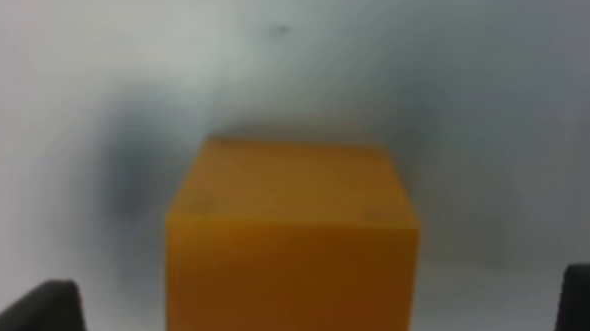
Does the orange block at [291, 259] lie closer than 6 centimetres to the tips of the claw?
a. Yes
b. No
a.
